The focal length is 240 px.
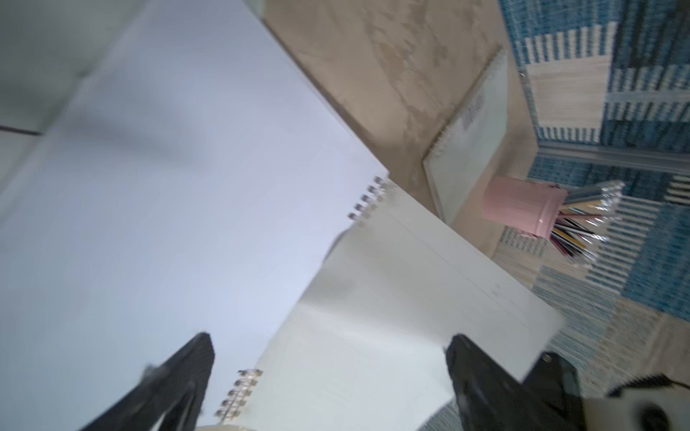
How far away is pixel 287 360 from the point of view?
9.45 inches

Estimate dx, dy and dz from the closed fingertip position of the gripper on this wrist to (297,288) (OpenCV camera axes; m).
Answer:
(-0.035, 0.020, 0.133)

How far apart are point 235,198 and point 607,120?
789 mm

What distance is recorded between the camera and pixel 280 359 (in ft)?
0.783

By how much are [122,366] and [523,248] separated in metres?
0.873

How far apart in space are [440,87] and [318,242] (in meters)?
0.242

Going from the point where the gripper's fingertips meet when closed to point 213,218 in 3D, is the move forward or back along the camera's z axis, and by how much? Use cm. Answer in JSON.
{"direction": "forward", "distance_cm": 7.0}

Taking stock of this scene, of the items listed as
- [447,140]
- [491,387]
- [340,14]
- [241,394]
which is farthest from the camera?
[447,140]

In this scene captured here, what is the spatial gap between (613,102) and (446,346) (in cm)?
63.0

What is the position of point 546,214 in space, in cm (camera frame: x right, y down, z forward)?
(37.6, 1.0, 42.5)

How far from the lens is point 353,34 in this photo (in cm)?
19.9

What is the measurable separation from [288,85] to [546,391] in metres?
0.306

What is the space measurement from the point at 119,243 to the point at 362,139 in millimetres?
196

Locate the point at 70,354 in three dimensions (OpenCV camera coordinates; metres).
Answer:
(-0.146, 0.075, 0.133)

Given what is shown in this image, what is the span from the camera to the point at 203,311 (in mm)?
180

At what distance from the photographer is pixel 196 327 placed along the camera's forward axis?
7.11 inches

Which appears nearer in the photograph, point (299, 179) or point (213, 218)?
point (213, 218)

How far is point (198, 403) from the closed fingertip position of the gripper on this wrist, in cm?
5.0

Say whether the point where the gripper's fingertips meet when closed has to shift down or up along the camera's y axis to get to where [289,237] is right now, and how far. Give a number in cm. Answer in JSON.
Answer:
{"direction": "up", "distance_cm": 2.8}

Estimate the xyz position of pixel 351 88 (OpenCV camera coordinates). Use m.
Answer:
(0.015, -0.099, 0.212)

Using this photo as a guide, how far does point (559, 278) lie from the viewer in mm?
638

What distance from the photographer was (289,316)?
23.2 cm

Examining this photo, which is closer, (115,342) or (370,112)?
(115,342)

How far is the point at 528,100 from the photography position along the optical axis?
1.807 feet

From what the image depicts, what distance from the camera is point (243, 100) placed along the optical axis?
0.155 meters

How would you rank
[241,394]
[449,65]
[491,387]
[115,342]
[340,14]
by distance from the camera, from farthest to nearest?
[449,65]
[241,394]
[340,14]
[115,342]
[491,387]

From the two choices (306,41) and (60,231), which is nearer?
(60,231)
